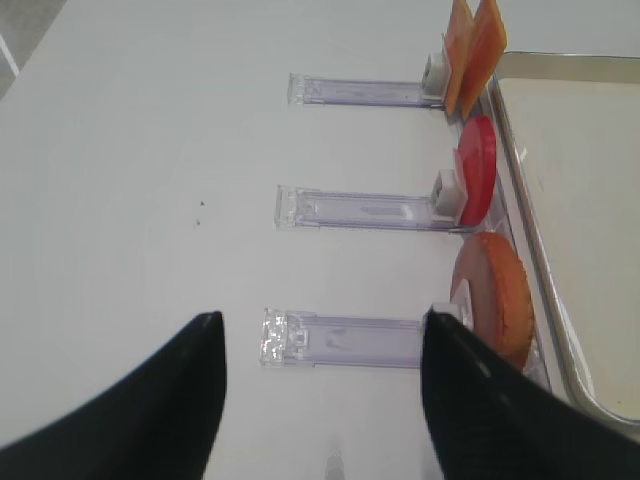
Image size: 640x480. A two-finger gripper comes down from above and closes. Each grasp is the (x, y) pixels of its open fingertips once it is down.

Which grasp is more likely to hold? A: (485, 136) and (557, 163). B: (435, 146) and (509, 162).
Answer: B

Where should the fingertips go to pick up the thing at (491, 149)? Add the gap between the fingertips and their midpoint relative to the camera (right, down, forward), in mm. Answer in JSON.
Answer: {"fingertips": [[439, 162], [513, 191]], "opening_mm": 56, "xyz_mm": [115, -31, 364]}

